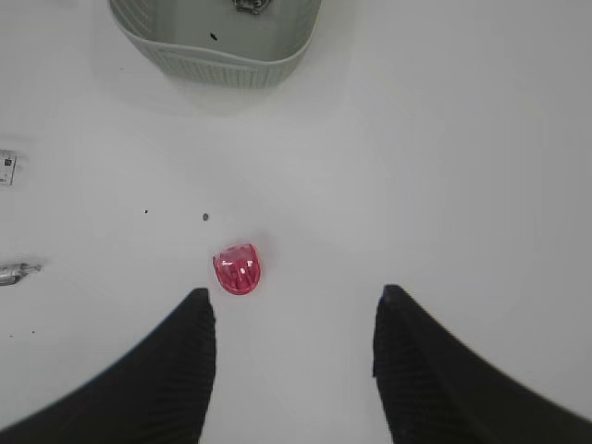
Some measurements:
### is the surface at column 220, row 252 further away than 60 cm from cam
no

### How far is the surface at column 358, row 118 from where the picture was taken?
Around 42.1 cm.

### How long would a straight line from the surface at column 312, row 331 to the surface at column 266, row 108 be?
Close to 20.3 cm.

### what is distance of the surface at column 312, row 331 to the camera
The depth is 39.7 cm.

